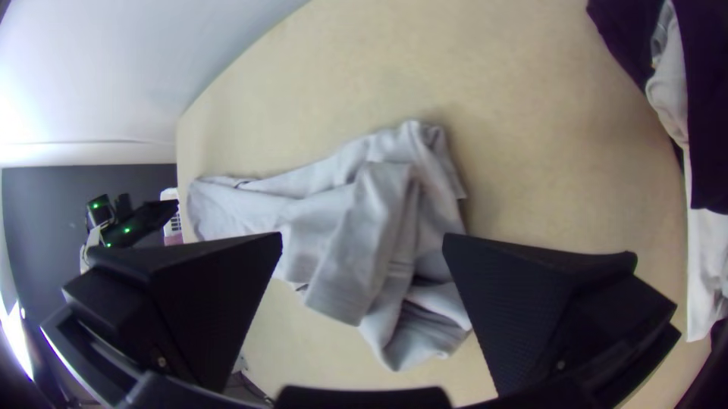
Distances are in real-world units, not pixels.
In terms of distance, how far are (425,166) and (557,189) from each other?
99 mm

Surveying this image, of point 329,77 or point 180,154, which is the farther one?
point 180,154

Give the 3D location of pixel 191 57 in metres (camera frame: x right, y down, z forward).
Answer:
(-0.351, -0.236, 0.403)

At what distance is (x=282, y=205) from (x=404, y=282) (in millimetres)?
171

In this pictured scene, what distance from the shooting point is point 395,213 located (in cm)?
15.2

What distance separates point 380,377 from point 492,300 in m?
0.265

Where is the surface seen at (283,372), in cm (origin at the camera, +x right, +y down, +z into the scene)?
(-15.1, 37.1, 36.4)

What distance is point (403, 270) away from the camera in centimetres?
16.0

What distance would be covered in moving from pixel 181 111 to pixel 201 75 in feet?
0.824

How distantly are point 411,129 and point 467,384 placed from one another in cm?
24.7

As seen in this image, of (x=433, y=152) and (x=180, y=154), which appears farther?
(x=180, y=154)

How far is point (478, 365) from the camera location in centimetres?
17.3

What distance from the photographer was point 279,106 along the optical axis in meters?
0.320

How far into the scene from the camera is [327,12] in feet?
0.886

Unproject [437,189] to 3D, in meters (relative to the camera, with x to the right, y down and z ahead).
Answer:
(0.047, 0.011, 0.166)

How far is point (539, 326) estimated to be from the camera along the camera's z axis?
4.5cm

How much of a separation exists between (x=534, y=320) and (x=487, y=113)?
0.160 meters

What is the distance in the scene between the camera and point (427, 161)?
0.171 meters

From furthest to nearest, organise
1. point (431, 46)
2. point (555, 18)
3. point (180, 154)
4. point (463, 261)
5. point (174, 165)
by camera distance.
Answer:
1. point (174, 165)
2. point (180, 154)
3. point (431, 46)
4. point (555, 18)
5. point (463, 261)

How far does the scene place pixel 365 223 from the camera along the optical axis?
0.506ft

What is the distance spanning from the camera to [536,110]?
15.3cm

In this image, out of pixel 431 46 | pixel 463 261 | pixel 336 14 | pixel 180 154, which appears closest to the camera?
pixel 463 261

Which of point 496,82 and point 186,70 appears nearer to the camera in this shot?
point 496,82
